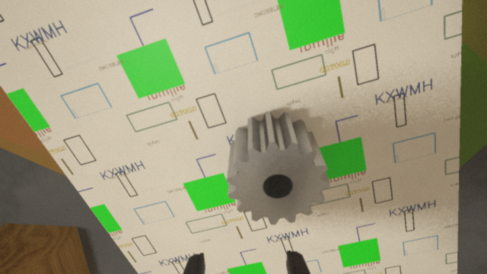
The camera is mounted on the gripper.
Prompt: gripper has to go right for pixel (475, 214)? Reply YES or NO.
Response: YES.

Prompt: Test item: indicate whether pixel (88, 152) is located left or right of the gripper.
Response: left

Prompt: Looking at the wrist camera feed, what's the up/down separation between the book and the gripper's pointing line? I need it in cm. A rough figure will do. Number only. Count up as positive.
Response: 5

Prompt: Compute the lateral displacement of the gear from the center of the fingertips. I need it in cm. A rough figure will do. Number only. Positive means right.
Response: 1

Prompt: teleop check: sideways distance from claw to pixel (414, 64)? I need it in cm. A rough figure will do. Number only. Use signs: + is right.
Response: 6

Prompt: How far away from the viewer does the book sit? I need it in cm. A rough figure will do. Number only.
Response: 10

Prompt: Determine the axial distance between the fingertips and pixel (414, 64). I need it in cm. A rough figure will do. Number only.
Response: 3

